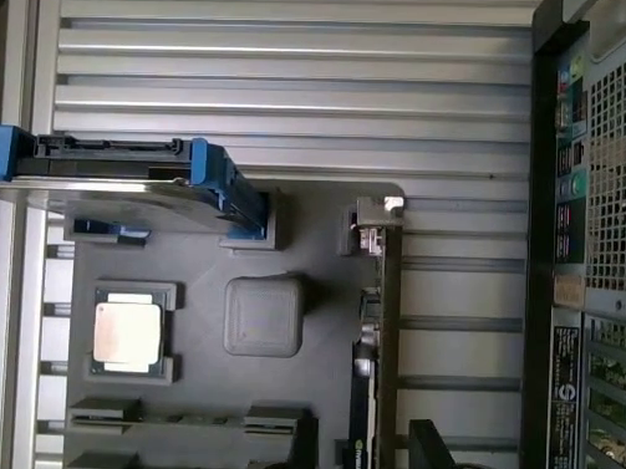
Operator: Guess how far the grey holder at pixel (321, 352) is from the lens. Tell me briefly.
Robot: Roughly 0.321 m from the viewpoint.
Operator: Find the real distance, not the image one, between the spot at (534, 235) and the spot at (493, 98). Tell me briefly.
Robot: About 0.099 m.
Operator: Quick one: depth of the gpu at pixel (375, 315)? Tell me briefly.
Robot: About 0.252 m.
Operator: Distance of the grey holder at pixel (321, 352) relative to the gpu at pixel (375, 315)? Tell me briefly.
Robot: Approximately 0.083 m.
